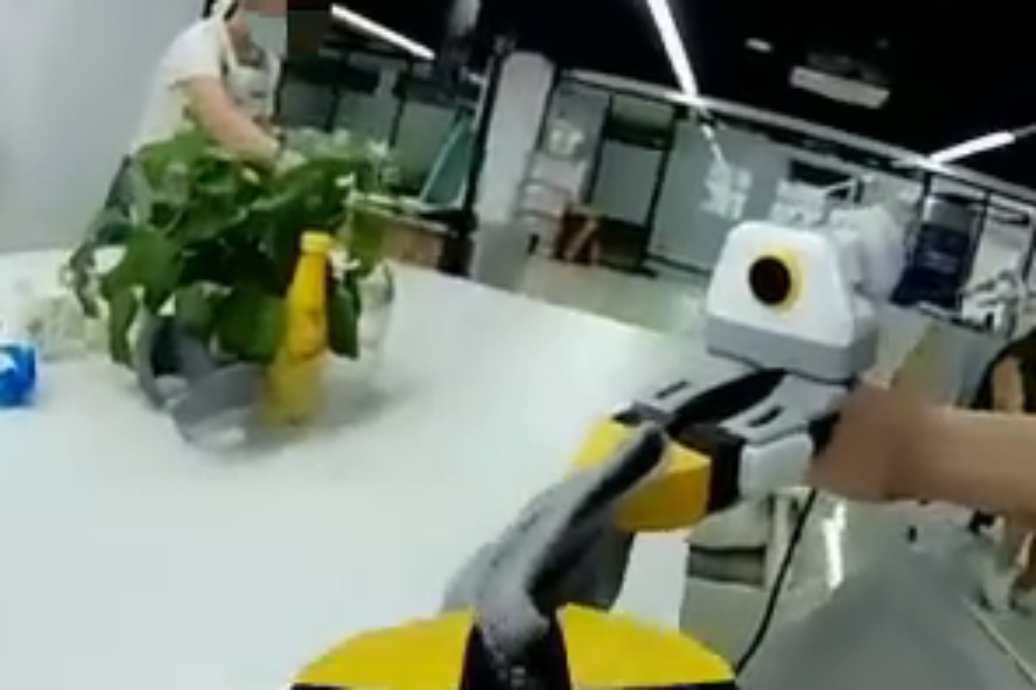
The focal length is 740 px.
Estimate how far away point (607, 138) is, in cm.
555.3
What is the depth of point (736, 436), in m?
0.274
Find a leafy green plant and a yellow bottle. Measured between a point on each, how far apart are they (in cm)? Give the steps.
Leafy green plant: pixel (211, 225), depth ≈ 72.8 cm
Yellow bottle: pixel (299, 369), depth ≈ 75.7 cm
Difference across the image ≈ 17.7 cm
Depth difference = 75.7 - 72.8 = 2.9 cm
Distance = √(difference across the image² + depth difference²) = √(17.7² + 2.9²) = 17.9 cm
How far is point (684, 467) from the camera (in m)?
0.254
